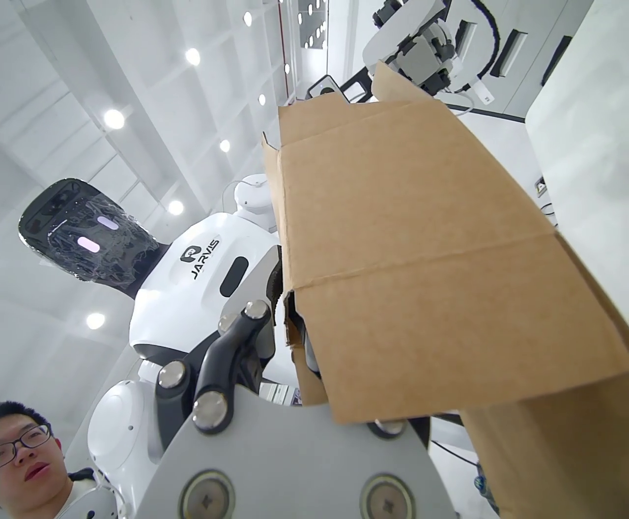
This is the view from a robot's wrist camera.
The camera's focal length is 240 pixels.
| the carton near x=416, y=235 → the spot at pixel x=133, y=159 length | 4.4 m |
| range to the spot at pixel x=133, y=159 | 3.4 m |
| distance camera to the spot at pixel x=128, y=267 | 0.4 m |
| larger camera distance the carton near x=416, y=235 or the spot at pixel x=73, y=121 | The spot at pixel x=73, y=121 |
| the spot at pixel x=121, y=58 z-depth | 2.8 m |
| camera range to the spot at pixel x=67, y=49 | 2.4 m |
| distance from the spot at pixel x=128, y=267 to the spot at pixel x=529, y=211 | 0.5 m |
